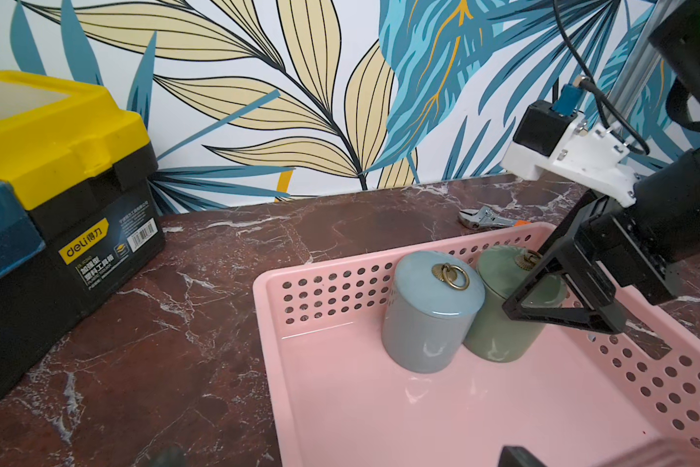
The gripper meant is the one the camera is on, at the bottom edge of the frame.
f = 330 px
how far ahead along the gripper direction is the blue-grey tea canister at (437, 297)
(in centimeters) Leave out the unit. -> 17.2
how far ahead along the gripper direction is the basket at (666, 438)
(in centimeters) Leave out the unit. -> 13.5
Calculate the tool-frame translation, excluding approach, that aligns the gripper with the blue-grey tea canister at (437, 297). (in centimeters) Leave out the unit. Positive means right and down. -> [8.0, 5.1]
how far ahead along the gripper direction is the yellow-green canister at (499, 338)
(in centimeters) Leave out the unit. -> 19.3
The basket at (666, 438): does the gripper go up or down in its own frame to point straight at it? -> down
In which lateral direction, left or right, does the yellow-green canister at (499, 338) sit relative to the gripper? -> right
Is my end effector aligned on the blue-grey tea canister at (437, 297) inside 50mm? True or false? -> False.
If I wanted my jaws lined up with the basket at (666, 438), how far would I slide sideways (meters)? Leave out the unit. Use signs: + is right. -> 0.288
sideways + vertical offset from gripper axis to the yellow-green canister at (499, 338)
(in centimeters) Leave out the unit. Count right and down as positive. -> [15.3, 10.6]
